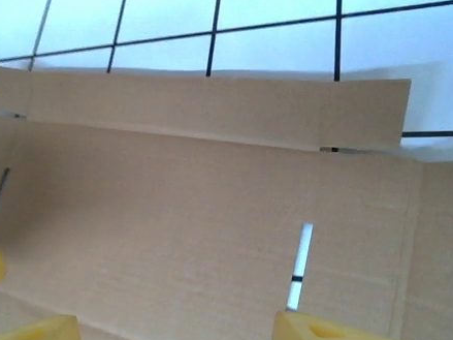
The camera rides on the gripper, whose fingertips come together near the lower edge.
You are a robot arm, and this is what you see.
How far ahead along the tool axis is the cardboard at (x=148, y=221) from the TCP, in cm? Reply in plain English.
To be level with the cardboard at (x=148, y=221), the gripper must still advance 20.2 cm.

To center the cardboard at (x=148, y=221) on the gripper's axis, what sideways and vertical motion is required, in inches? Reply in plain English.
Aligning the claw with the cardboard at (x=148, y=221) in the end effector's frame takes 0.7 in left and 3.7 in down.

